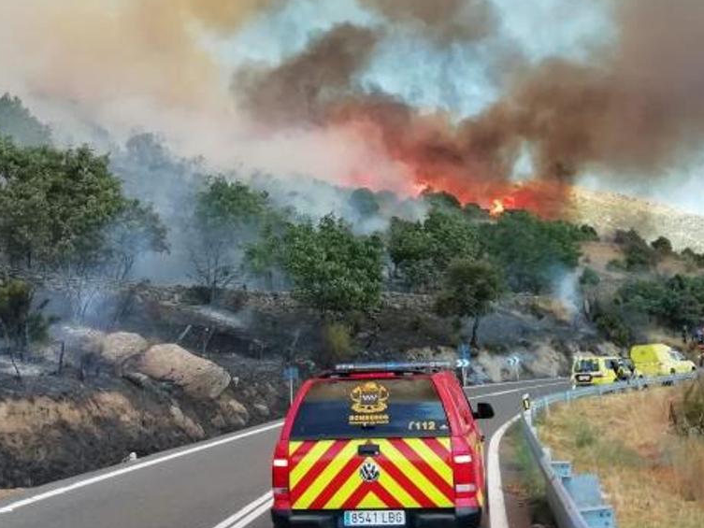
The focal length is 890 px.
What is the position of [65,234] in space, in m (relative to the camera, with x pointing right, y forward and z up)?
(-11.92, 36.80, 1.24)

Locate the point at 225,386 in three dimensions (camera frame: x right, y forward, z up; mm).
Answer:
(-3811, 26811, -3695)

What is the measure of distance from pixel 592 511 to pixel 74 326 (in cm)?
2507

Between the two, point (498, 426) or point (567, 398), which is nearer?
point (498, 426)

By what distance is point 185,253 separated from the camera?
208 ft

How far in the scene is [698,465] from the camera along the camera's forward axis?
14.0 meters

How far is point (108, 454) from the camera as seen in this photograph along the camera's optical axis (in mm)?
18255

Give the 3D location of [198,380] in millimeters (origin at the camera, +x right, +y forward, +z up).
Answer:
(-4416, 25555, -3364)

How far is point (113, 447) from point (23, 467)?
10.0 feet

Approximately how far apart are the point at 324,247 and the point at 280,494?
40.0m

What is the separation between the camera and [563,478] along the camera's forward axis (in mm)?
9401

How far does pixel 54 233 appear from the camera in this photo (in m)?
36.9

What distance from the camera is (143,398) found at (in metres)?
21.9

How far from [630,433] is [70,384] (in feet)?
44.4

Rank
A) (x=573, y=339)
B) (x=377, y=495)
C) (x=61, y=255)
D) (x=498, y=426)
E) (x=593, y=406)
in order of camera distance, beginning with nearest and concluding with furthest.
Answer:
(x=377, y=495), (x=498, y=426), (x=593, y=406), (x=61, y=255), (x=573, y=339)

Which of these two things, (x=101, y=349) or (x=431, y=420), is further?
(x=101, y=349)

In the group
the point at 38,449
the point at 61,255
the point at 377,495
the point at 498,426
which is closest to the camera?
the point at 377,495

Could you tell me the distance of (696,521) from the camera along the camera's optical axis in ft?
31.8

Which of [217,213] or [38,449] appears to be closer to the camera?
[38,449]

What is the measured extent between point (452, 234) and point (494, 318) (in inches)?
289

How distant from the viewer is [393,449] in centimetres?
718

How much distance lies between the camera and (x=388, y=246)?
233 feet

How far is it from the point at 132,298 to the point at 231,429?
52.1ft
